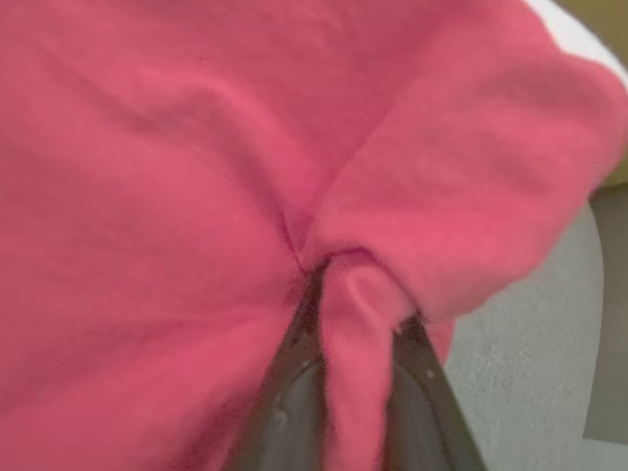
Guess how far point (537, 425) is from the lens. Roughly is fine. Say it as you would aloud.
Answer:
eleven inches
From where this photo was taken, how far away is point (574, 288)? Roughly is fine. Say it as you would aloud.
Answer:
fourteen inches
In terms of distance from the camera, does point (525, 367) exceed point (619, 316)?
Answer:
nope
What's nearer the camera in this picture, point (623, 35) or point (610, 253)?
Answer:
point (623, 35)
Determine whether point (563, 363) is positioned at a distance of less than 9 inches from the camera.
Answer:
nope
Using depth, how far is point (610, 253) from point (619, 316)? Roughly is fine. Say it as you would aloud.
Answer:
three inches
